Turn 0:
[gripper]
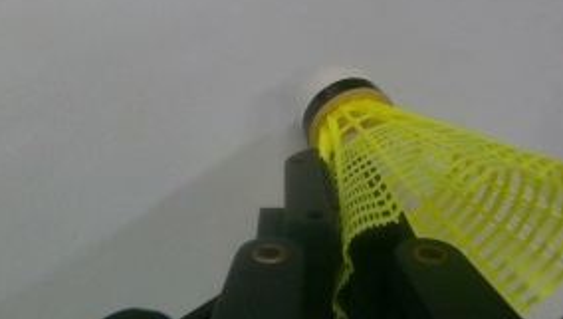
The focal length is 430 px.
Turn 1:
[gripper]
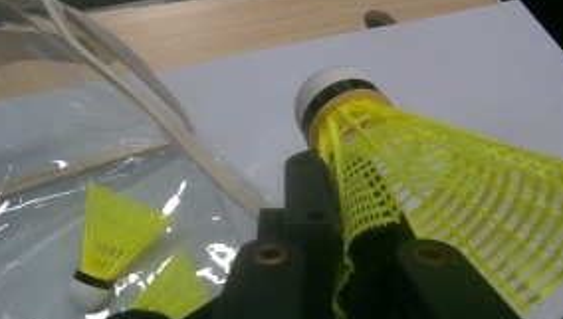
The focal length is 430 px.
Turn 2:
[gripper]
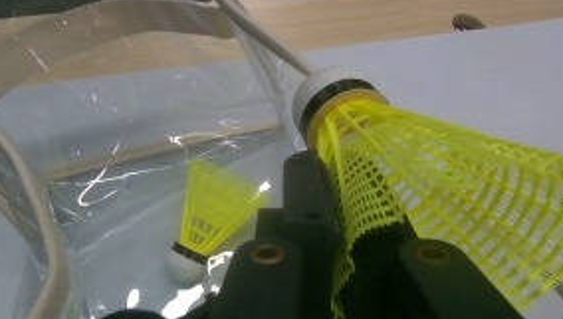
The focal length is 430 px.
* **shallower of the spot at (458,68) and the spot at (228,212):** the spot at (228,212)
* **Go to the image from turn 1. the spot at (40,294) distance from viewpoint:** 30.1cm
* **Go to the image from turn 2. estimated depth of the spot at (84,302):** 29.0cm
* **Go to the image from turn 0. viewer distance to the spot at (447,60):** 19.1cm
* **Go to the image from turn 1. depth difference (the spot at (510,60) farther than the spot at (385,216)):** 48.8cm
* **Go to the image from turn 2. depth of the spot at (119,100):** 36.8cm
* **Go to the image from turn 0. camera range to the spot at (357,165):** 9.1cm
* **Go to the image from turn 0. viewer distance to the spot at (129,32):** 15.0cm
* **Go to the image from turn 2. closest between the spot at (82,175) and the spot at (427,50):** the spot at (82,175)
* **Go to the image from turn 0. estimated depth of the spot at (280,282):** 6.5cm
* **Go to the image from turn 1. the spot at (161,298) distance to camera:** 30.4cm
